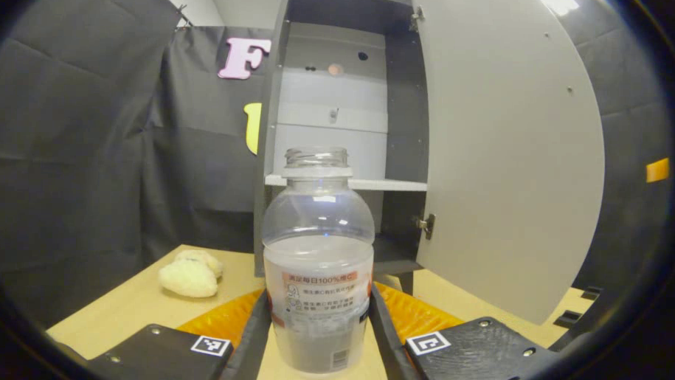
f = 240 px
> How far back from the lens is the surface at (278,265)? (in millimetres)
It's 113 millimetres away.
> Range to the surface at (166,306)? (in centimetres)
Maybe 34.8 centimetres.
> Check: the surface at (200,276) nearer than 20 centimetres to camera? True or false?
false
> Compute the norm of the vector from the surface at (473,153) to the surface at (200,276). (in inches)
About 24.6 inches.
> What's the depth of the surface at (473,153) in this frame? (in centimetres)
Looks like 35.4 centimetres.
